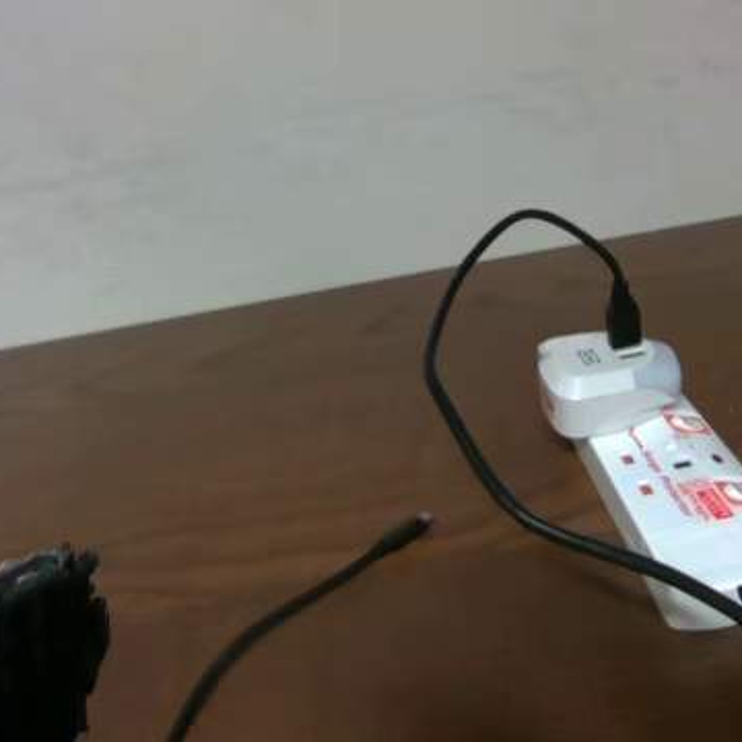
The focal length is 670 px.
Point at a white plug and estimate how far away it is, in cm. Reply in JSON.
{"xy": [606, 388], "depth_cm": 33.0}
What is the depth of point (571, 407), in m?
0.34
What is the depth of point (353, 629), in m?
0.30
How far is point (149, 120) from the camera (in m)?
0.53
